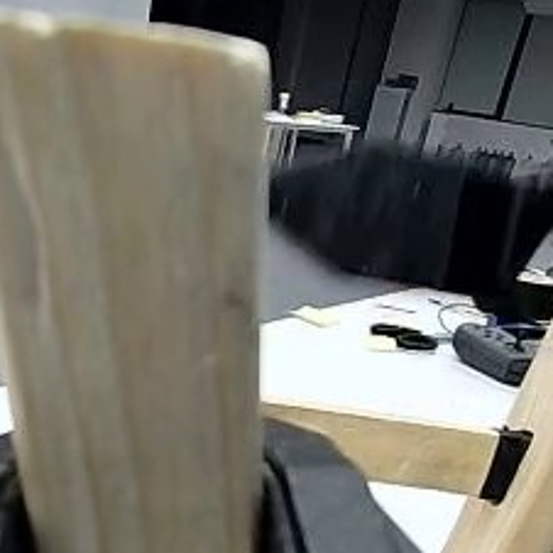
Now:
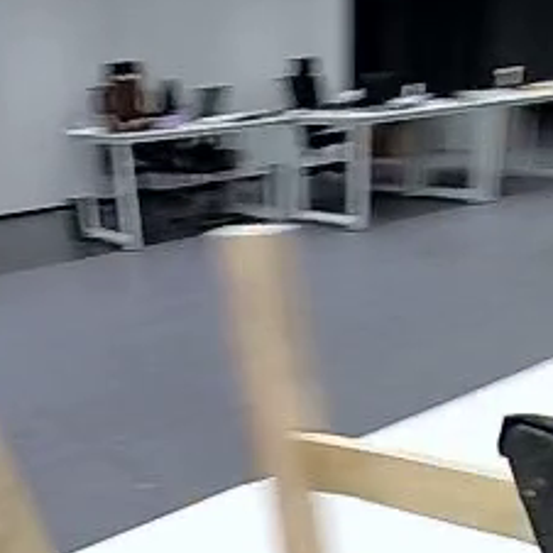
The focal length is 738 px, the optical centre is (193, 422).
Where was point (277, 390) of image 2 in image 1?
moved
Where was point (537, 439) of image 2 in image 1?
on the gripper
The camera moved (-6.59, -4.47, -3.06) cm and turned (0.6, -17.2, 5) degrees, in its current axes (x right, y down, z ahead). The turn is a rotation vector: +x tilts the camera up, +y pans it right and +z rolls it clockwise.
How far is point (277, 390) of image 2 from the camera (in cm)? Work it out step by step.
In image 1: it moved, so can't triangulate
Depth ~ 28.7 cm
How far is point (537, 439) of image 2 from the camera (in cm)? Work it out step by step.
In image 1: it moves with the camera, so can't triangulate
Depth ~ 9.6 cm
